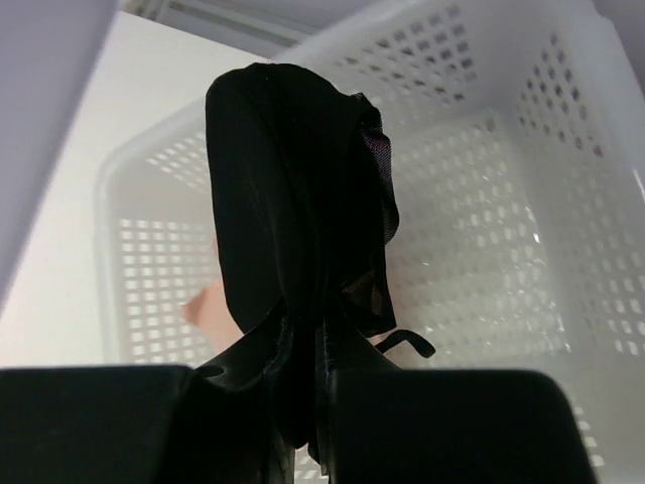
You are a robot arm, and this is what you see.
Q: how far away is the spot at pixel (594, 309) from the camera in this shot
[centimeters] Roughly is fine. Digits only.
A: 23
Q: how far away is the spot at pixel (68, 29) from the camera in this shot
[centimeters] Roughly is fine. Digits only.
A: 47
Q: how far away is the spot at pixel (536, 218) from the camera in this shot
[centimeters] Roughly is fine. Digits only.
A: 27
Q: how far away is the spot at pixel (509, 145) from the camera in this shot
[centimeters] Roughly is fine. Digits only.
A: 28
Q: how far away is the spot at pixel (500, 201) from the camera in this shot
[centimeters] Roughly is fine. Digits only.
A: 28
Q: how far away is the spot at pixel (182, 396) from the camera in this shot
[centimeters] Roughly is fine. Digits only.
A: 3
